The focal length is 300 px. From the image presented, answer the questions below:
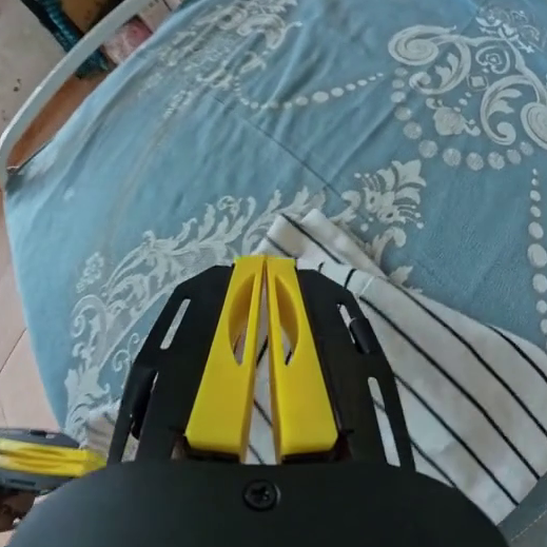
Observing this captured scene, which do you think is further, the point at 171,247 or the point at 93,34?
the point at 93,34

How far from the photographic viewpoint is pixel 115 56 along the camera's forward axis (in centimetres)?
213.3

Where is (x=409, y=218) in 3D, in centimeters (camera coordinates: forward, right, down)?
(35.0, 17.3, -6.9)

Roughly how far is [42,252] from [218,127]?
0.520 metres

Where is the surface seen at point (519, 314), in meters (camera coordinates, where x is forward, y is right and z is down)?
(0.272, 0.286, 0.048)

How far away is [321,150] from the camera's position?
1.362 ft

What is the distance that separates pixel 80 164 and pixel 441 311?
0.818m

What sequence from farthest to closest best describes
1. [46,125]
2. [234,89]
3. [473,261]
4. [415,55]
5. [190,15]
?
[46,125] > [190,15] > [234,89] > [415,55] > [473,261]

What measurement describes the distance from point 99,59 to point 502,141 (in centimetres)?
343.9

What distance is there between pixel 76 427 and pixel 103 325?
199 millimetres

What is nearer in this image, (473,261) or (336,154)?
(473,261)

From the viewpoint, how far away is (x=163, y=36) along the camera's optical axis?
0.679 metres

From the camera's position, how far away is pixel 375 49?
0.431 m

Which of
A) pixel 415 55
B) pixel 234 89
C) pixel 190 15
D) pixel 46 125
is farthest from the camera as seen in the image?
pixel 46 125

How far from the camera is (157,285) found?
1.464ft

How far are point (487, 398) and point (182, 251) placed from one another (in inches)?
17.83

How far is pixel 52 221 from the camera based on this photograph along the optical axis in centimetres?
60.4

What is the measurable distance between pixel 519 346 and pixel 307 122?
426 mm

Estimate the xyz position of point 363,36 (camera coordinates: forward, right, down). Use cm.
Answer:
(44.8, 17.8, -45.6)

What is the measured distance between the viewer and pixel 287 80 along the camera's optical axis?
0.474 m

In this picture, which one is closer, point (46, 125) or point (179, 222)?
point (179, 222)

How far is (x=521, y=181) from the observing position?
30.1cm

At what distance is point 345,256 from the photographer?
338mm
